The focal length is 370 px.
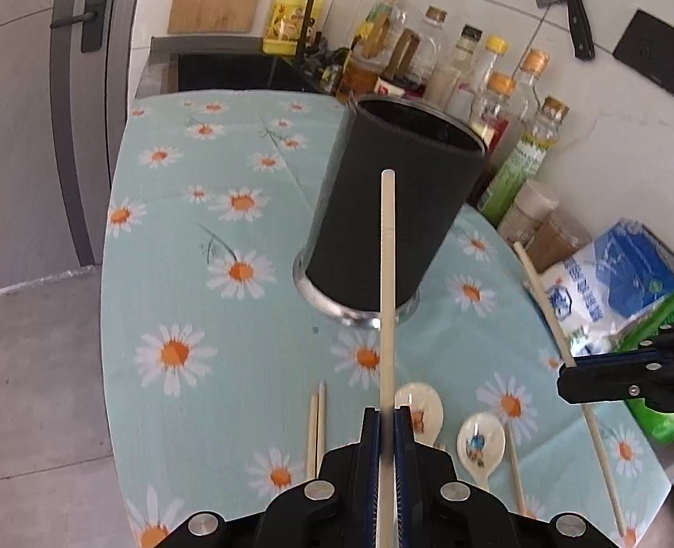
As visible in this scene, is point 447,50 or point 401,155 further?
point 447,50

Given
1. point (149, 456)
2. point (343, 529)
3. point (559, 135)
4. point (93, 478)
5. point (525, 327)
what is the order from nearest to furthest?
point (343, 529)
point (149, 456)
point (525, 327)
point (559, 135)
point (93, 478)

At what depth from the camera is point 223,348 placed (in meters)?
0.264

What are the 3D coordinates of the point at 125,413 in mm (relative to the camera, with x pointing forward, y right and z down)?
(208, -146, 86)

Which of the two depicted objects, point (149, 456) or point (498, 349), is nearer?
point (149, 456)

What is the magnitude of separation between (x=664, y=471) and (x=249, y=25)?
1357 millimetres

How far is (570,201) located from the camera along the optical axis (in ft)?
1.414

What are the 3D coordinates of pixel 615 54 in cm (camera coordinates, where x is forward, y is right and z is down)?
(31.6, 33.3, -30.4)

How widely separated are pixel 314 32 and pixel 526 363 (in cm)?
105.9

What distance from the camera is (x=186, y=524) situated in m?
0.062

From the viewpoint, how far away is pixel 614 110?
0.346m

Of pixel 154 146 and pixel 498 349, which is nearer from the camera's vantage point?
pixel 498 349

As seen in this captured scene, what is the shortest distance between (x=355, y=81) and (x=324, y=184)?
52.0 cm

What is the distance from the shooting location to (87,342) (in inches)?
44.71

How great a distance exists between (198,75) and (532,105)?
35.86 inches

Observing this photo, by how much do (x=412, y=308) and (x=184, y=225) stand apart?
9.37 inches

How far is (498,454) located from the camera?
0.237 meters

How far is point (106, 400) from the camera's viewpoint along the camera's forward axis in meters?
0.211

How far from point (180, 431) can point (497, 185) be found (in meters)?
0.473

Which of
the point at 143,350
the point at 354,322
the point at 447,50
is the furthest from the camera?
the point at 447,50

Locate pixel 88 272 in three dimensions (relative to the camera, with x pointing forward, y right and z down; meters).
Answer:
(1.344, -1.074, -0.049)

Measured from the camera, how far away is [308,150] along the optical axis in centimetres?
52.5

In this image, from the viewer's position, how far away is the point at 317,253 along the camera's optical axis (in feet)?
0.976
